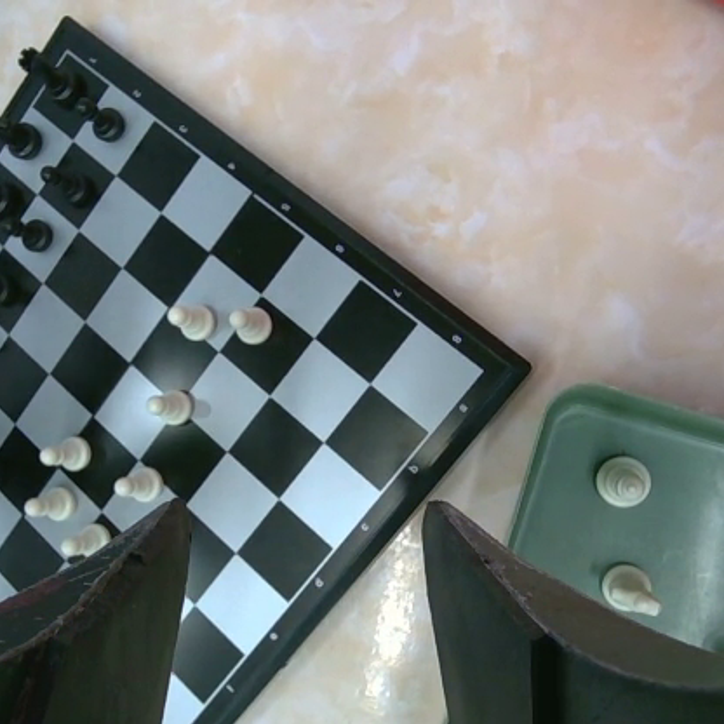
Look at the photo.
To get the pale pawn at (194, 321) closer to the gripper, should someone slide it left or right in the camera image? right
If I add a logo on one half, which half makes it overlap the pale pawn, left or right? left
